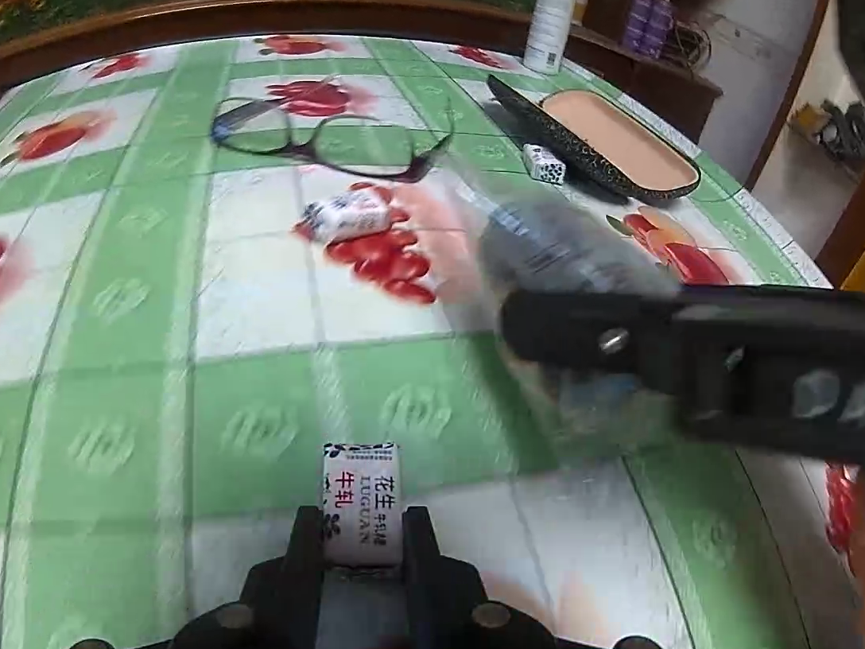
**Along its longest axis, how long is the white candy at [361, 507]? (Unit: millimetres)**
32

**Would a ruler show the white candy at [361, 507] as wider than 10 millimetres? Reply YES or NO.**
YES

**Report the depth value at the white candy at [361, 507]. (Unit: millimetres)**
118

